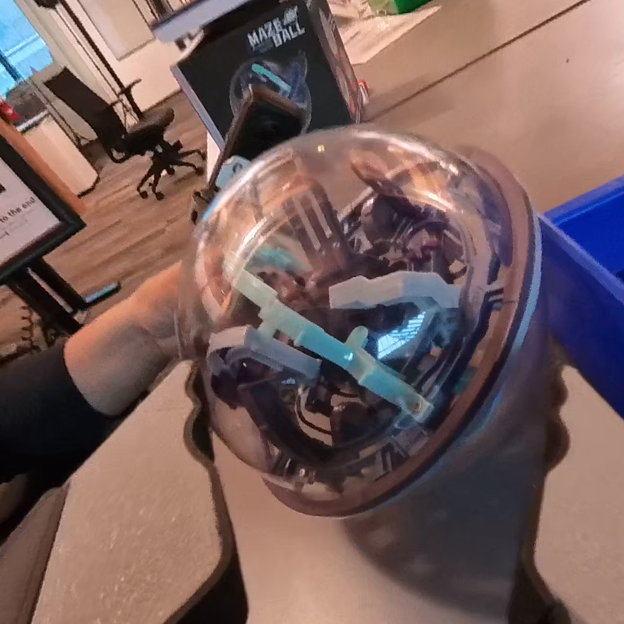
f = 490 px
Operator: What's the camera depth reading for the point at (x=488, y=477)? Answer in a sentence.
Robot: The camera is separated from the point at (x=488, y=477) by 21.6 centimeters.
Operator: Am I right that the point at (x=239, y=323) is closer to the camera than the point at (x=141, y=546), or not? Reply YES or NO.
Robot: NO.
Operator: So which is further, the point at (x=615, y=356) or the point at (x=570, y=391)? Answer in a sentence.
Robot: Looking at the point at (x=615, y=356) and the point at (x=570, y=391), the one further back is the point at (x=615, y=356).
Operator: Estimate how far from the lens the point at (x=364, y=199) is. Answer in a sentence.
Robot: Relative to the camera, the point at (x=364, y=199) sits at a depth of 15.8 centimeters.
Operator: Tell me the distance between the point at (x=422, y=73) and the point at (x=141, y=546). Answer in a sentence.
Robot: The point at (x=422, y=73) and the point at (x=141, y=546) sit about 83.2 centimeters from each other.
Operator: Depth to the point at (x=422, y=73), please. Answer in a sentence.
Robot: The point at (x=422, y=73) sits 78.7 centimeters from the camera.
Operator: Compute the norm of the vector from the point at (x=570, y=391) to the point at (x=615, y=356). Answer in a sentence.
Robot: The 3D distance between the point at (x=570, y=391) and the point at (x=615, y=356) comes to 7.7 centimeters.
